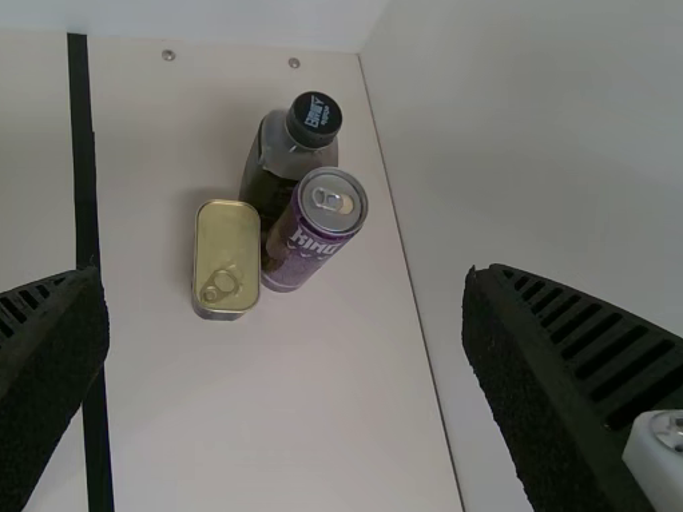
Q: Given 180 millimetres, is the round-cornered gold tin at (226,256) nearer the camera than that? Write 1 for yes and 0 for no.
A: 0
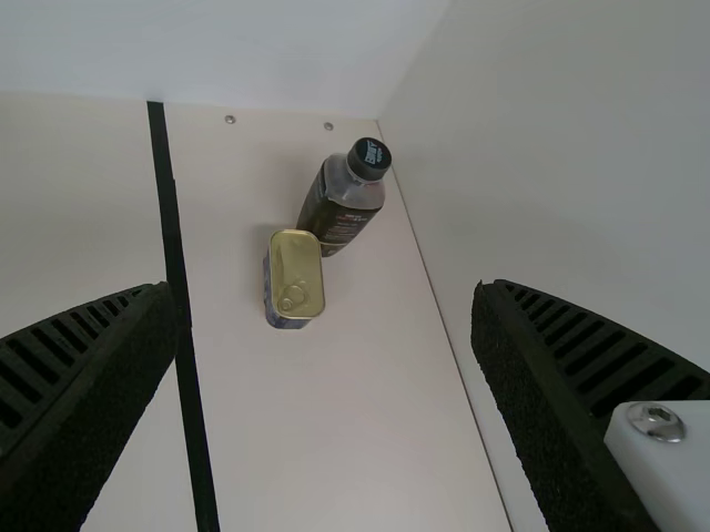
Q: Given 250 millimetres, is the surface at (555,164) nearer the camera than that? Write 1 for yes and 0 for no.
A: 0
